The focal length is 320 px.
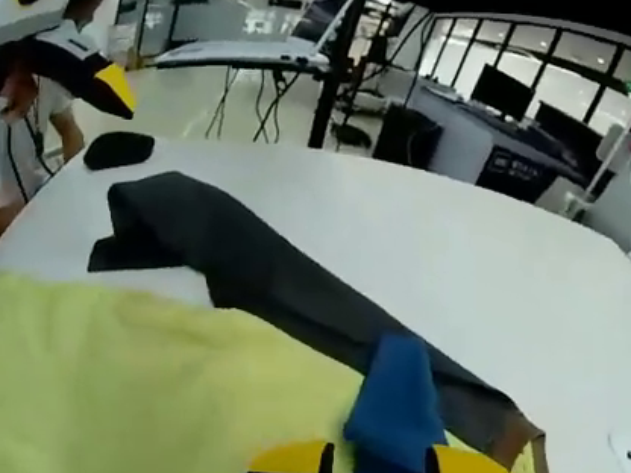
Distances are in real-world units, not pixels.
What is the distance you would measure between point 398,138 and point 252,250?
236.9 cm

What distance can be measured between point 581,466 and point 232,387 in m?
0.248

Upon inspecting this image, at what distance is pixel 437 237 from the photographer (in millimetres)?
330

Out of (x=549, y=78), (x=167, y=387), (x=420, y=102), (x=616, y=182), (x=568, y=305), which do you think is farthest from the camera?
(x=549, y=78)

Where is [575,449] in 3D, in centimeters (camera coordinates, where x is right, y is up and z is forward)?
(18.6, -14.8, 13.5)

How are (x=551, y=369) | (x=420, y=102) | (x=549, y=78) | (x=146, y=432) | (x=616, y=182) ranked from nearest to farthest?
1. (x=146, y=432)
2. (x=551, y=369)
3. (x=616, y=182)
4. (x=420, y=102)
5. (x=549, y=78)

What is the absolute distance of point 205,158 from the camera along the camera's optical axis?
38.2 cm

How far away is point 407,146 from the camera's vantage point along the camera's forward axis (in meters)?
2.267

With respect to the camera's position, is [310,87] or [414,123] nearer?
[414,123]

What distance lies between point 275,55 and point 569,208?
1999mm

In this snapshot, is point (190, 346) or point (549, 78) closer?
point (190, 346)

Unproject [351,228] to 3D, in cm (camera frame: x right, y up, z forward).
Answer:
(3.4, 0.8, 30.6)

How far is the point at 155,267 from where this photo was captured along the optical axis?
0.709 ft

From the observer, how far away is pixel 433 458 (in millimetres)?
83

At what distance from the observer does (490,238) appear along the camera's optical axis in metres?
0.362

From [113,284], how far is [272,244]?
127mm

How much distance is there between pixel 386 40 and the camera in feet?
8.067

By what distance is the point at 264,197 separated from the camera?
0.322 meters

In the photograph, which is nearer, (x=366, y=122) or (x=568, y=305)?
(x=568, y=305)

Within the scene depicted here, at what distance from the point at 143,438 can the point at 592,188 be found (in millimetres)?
2584

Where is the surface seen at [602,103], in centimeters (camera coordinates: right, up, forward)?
(283.0, 163.4, 214.6)

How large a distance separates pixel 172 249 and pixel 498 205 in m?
0.483

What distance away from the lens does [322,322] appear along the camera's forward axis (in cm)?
19.7
